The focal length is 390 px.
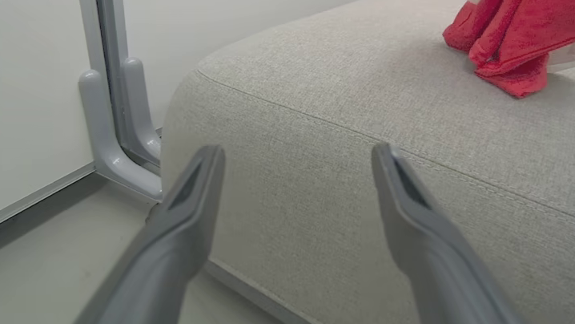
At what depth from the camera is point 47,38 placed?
1.777ft

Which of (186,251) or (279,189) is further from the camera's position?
(279,189)

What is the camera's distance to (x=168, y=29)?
0.717 metres

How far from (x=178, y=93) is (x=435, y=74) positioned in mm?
278

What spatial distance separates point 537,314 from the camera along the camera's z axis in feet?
0.880

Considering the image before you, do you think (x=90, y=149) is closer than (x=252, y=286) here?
No

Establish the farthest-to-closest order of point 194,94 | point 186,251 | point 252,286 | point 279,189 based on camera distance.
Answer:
1. point 252,286
2. point 194,94
3. point 279,189
4. point 186,251

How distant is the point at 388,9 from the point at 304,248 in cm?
40.3

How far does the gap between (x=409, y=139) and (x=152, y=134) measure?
1.884 ft

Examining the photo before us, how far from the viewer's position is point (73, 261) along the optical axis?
618 mm

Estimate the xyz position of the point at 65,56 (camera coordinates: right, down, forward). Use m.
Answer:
(-0.325, -0.154, 0.573)

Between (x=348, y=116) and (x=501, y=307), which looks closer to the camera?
(x=501, y=307)

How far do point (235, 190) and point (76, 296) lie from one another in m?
0.334

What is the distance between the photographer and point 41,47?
53.9 cm

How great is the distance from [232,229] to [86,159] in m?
0.383

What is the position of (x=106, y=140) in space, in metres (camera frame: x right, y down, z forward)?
(-0.312, -0.037, 0.692)

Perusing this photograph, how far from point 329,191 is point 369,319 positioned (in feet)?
0.431

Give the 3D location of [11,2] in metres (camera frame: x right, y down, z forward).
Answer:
(-0.347, -0.201, 0.484)

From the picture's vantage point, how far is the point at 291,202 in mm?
365

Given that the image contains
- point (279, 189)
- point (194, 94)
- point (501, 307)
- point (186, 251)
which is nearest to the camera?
point (501, 307)

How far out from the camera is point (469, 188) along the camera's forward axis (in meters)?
0.285

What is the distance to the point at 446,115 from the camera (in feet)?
1.057

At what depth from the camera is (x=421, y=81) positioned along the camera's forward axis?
36.3cm
